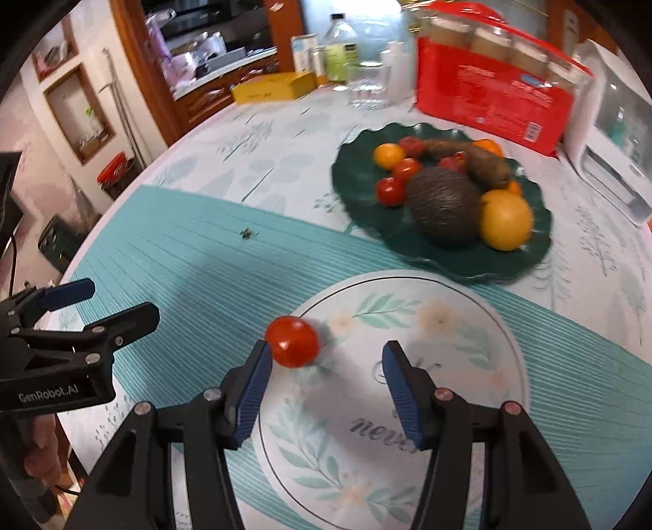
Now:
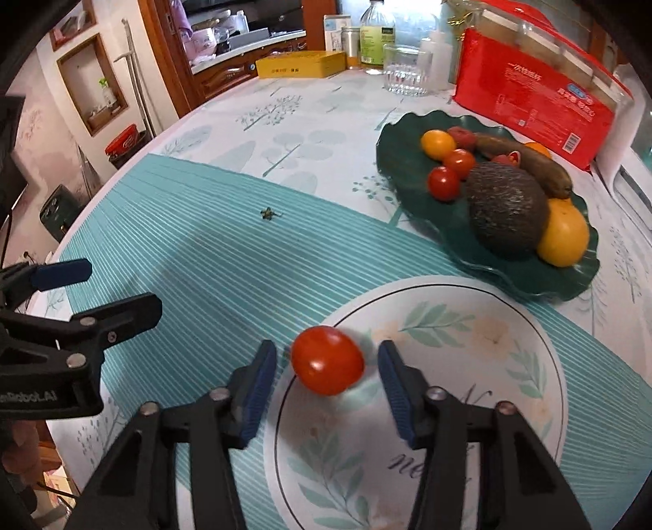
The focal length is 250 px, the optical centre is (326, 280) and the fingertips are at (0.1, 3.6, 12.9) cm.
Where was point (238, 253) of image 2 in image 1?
[224, 267]
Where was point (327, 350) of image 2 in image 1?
[292, 333]
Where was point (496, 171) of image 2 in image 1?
[427, 175]
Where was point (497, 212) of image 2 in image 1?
[428, 211]
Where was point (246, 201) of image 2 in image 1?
[228, 224]
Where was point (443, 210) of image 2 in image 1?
[391, 214]
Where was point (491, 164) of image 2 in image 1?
[431, 168]
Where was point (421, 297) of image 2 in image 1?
[371, 289]
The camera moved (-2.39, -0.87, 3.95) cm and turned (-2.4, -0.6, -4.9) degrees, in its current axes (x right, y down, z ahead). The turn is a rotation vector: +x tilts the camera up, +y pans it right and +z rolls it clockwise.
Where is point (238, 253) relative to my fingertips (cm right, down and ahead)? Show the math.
Same point in image 1: (224, 267)
Lens distortion: small
Corrected for the turn = (224, 267) rotated by (2.4, 0.6, 4.9) degrees = (229, 248)
Parallax in x = 229 - 238 = -9 px, too small to triangulate
Depth by eye ≈ 17.3 cm
Right of the camera ≈ -6.5 cm
Down from the camera ≈ -1.9 cm
Offset = (right, down, depth) - fingertips = (-6.5, -1.9, 17.3) - (0.1, 3.6, 12.9) = (-6.6, -5.5, 4.4) cm
Between the fingers? no
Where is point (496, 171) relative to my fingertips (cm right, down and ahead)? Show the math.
Same point in image 1: (427, 175)
Lens distortion: too large to triangulate
Depth by eye ≈ 12.8 cm
Right of the camera ≈ 11.4 cm
Down from the camera ≈ -7.4 cm
Offset = (right, down, depth) - fingertips = (11.4, -7.4, 12.8) - (0.1, 3.6, 12.9) = (11.3, -11.0, -0.1) cm
Between the fingers? no
